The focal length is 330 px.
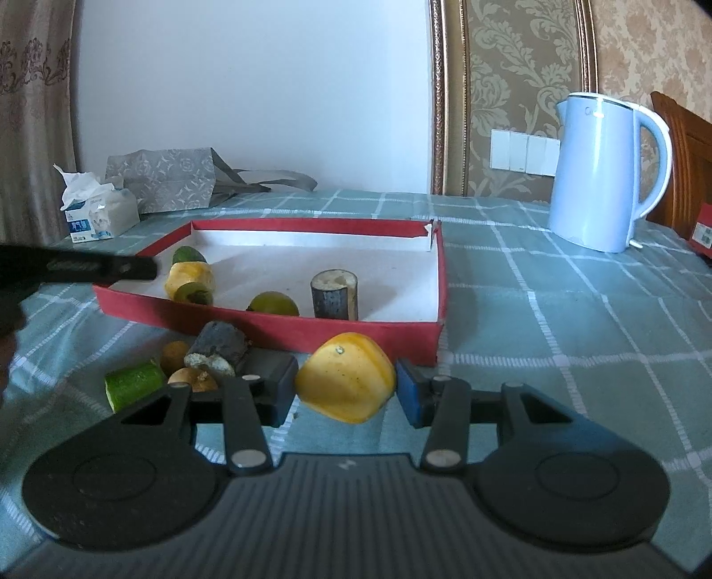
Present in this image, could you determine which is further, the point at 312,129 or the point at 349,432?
the point at 312,129

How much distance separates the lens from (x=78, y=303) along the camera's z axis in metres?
0.29

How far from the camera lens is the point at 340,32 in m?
0.65

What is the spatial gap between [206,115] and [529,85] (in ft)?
2.77

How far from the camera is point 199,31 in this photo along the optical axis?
2.243ft

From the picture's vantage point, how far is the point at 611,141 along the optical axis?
332 millimetres

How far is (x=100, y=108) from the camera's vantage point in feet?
2.70

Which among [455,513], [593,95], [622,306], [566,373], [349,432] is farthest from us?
[593,95]

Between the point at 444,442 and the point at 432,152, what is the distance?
710mm

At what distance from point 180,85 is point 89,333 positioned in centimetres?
86.1

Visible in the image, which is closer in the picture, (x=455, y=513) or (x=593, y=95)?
(x=455, y=513)

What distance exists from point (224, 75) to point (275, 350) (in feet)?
2.80

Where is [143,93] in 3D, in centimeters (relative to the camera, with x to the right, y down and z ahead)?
(-64.6, -60.6, 78.8)

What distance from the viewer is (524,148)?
62.6 cm

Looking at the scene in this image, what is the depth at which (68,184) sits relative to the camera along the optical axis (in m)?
0.46

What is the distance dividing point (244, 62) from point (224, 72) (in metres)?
0.07

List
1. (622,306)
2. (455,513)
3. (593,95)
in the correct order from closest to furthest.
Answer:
(455,513), (622,306), (593,95)

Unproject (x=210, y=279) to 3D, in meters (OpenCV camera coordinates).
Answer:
(-0.128, -0.003, 0.297)

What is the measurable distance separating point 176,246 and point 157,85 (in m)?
0.78

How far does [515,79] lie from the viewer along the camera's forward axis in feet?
1.84

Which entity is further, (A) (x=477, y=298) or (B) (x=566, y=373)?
(A) (x=477, y=298)

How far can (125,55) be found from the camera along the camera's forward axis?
0.73 meters

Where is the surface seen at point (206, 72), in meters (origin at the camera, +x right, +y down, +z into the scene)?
(-0.394, -0.595, 0.744)
